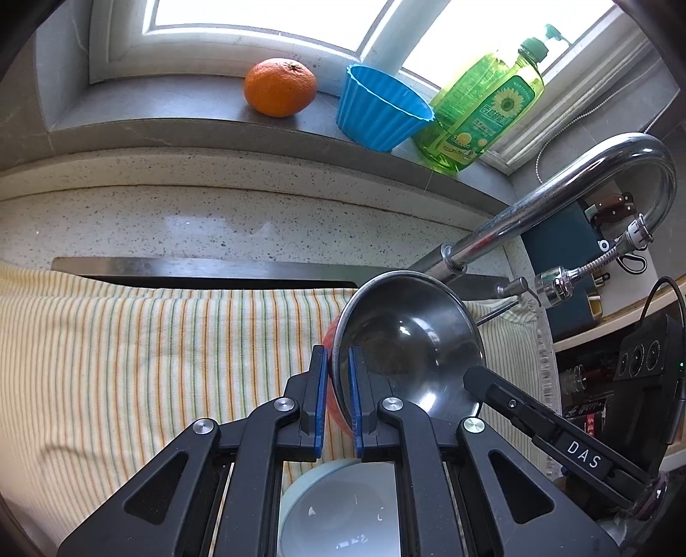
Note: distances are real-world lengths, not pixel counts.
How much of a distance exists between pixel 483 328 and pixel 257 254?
29.6 cm

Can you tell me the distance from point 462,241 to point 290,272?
0.17 m

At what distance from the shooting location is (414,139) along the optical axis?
0.32m

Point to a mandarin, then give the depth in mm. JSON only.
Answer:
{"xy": [280, 87], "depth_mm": 188}

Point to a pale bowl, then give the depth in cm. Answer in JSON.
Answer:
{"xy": [339, 510], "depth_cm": 15.5}

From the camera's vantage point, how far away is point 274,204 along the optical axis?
0.29 metres

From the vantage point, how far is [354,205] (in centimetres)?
34.3

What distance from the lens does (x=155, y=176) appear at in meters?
0.22

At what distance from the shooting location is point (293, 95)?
0.655 ft

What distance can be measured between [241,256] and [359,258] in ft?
0.45

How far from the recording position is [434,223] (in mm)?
405

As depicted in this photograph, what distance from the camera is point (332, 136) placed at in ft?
0.83

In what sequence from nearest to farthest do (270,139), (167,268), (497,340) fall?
(167,268) < (270,139) < (497,340)

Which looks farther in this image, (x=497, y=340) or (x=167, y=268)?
(x=497, y=340)

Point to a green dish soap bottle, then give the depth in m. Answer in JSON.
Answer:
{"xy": [485, 107], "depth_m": 0.221}

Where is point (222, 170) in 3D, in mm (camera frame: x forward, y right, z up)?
(246, -125, 124)

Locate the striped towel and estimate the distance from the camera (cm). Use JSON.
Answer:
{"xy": [150, 351], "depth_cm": 15.7}

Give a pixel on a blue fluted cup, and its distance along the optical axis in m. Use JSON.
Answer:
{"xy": [382, 114], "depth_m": 0.217}

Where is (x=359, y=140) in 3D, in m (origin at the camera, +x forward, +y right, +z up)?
(0.262, 0.023, 0.161)

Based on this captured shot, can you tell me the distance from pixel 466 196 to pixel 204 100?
0.39 metres

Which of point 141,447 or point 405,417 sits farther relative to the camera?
point 141,447

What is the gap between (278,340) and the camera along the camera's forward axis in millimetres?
205
